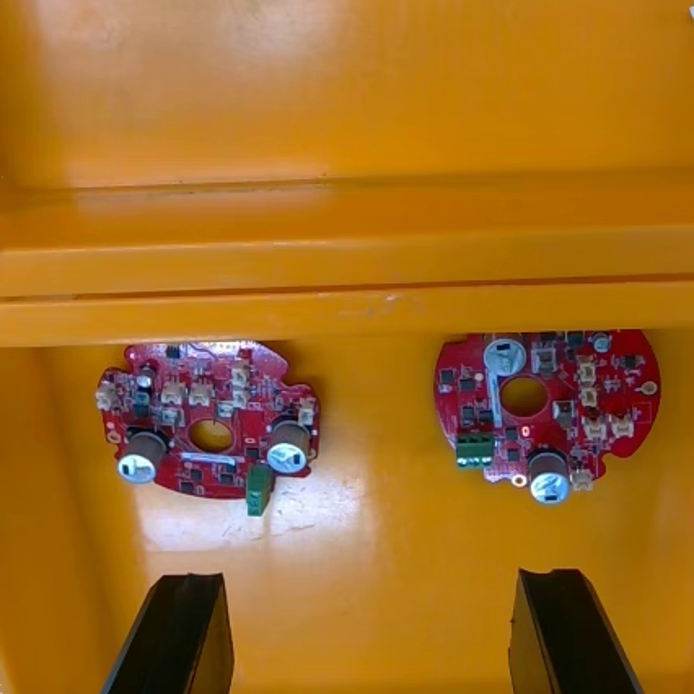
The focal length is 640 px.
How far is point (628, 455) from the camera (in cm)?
26.7
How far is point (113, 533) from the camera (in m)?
0.303
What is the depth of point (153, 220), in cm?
20.8
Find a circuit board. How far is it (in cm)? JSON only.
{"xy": [210, 421], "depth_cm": 27.2}
